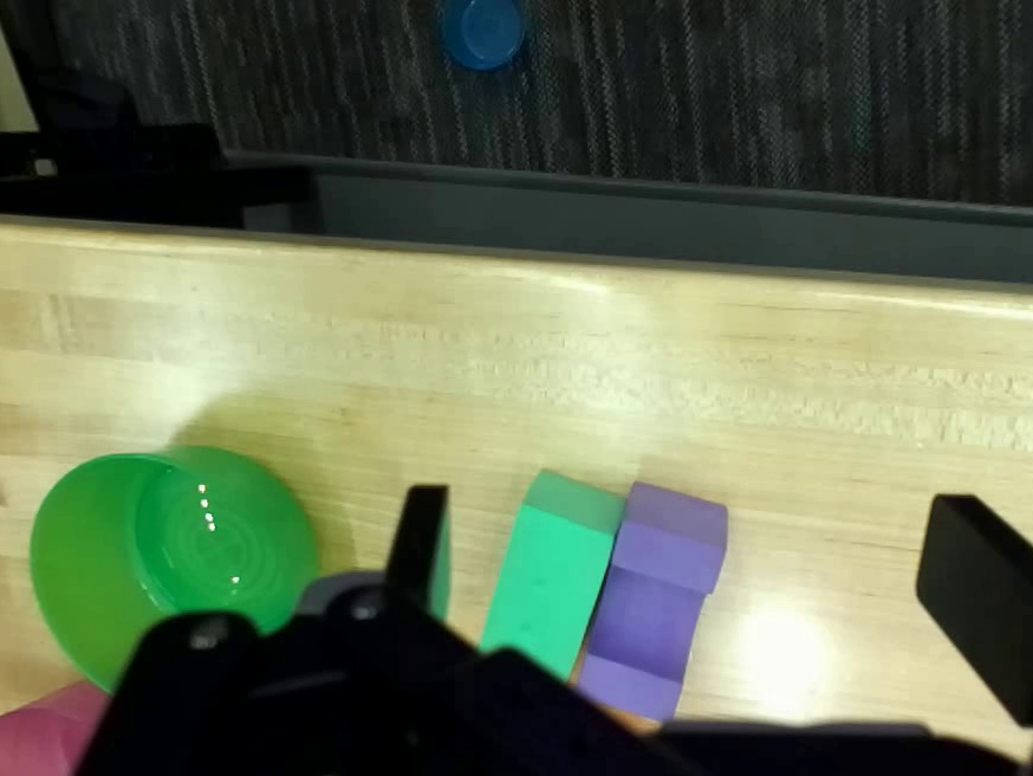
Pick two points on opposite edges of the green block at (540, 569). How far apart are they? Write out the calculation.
Real size ≈ 3.6 cm
Opposite edges: (504, 557), (600, 589)
Size in pixels = √((600 − 504)² + (589 − 557)²) = 101 px
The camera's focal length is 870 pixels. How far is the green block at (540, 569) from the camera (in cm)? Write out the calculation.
Depth = focal length × real size ÷ size in pixels = 870 × 3.6 ÷ 101 = 31.0 cm
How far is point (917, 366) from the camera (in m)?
0.299
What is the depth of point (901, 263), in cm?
120.1
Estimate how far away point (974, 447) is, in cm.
30.3
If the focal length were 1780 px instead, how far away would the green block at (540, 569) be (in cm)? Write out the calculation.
Depth = focal length × real size ÷ size in pixels = 1780 × 3.6 ÷ 101 = 63.4 cm
